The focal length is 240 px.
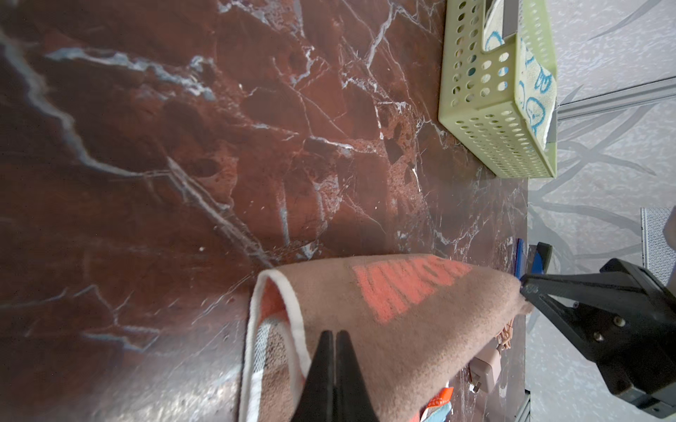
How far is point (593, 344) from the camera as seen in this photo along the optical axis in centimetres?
20.3

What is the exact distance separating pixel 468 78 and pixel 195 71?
278 millimetres

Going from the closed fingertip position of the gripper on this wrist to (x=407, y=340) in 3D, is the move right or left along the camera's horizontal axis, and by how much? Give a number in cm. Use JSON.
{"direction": "right", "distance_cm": 3.9}

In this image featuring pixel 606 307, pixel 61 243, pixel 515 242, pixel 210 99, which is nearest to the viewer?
pixel 61 243

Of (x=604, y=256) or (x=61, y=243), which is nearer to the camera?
(x=61, y=243)

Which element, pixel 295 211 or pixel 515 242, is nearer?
pixel 295 211

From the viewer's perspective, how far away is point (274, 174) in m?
0.146

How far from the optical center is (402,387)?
104 millimetres

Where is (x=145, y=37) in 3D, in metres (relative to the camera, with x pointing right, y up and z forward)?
(-0.084, 0.072, 0.105)

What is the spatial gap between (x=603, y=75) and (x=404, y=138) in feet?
2.156

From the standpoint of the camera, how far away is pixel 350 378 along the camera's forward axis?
0.069 meters

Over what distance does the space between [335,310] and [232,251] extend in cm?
6.3

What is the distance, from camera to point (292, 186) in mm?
154

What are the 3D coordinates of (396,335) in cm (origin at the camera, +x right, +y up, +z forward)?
(3.2, -6.3, 12.7)

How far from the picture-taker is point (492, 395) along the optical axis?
1.431 ft

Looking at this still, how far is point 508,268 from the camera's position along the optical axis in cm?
52.3

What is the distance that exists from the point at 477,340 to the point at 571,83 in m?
0.732

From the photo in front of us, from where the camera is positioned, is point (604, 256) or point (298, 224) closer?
point (298, 224)

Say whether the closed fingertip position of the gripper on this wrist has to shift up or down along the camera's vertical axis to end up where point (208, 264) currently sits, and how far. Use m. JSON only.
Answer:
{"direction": "up", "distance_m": 0.025}

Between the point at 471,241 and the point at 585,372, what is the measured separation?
22.20 inches

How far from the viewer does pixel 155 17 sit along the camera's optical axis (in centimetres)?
10.7

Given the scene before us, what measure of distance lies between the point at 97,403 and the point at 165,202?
0.078 metres

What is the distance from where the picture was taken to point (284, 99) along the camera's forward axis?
151mm

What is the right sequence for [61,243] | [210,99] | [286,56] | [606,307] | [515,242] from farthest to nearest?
[515,242]
[606,307]
[286,56]
[210,99]
[61,243]

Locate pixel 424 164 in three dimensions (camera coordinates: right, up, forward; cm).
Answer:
(10.0, 4.9, 27.1)

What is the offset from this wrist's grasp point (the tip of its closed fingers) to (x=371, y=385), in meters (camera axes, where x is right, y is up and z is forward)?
(0.015, -0.017, 0.004)

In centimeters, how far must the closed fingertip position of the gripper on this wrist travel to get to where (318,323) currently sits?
2.3
